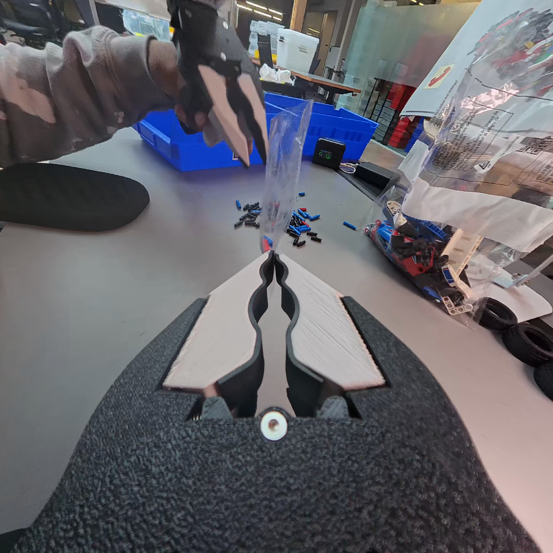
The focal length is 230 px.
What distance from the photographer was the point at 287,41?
3.507 metres

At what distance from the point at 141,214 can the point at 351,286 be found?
29.6cm

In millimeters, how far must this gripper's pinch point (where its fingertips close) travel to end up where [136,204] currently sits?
256

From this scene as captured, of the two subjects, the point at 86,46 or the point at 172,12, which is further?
the point at 86,46

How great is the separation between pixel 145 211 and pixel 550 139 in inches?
16.46

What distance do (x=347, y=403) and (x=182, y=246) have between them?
0.887 feet

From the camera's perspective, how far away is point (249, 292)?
0.323 ft

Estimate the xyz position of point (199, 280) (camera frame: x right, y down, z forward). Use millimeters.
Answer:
(-83, 5, 250)

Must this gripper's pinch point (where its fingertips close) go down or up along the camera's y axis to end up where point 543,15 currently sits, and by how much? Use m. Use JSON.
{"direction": "up", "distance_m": 0.279}

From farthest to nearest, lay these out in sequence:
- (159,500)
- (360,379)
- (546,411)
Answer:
(546,411), (360,379), (159,500)

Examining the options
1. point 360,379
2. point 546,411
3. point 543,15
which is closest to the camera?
point 360,379

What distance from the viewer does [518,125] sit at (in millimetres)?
181

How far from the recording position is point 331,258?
0.325 metres

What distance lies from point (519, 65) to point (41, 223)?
1.868 feet

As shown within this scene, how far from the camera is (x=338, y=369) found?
2.68 inches

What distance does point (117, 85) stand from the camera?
0.938ft

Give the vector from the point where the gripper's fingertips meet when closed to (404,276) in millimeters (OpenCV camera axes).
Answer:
(180, 15, 173)

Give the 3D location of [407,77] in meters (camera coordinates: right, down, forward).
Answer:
(2.256, -3.420, 3.989)

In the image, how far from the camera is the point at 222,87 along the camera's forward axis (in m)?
0.246

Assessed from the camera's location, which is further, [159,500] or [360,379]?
[360,379]

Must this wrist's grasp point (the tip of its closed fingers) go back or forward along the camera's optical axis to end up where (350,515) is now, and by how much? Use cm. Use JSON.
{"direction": "back", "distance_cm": 11.3}

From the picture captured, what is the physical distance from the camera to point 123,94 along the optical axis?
29.3 centimetres

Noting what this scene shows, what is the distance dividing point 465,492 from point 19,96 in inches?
18.69

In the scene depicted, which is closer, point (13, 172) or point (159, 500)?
point (159, 500)

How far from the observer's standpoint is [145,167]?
42.0 cm

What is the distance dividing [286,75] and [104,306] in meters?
2.798

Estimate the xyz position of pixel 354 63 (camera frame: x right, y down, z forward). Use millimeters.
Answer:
(1598, -4390, 4776)
